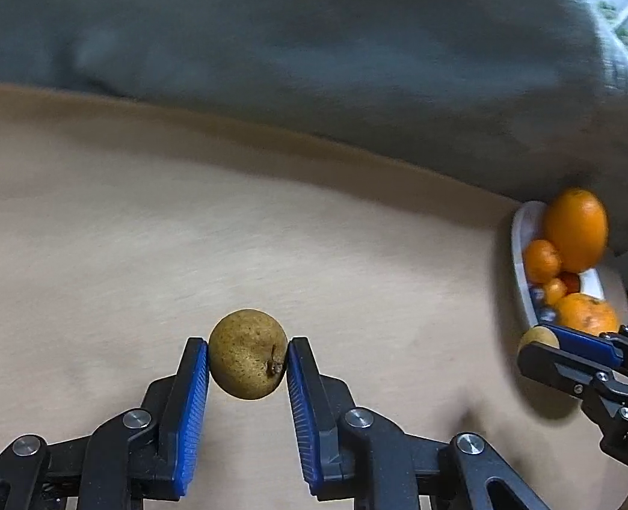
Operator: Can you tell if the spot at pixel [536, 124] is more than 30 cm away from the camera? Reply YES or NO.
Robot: NO
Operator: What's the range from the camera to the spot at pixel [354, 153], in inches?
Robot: Around 9.7 in
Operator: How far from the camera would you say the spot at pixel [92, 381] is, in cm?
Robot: Around 13.3 cm
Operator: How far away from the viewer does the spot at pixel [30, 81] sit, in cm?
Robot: Around 13.9 cm
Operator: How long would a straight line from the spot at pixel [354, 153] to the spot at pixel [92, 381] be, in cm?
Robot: Around 20.8 cm
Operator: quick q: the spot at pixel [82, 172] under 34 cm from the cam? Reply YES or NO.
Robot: YES
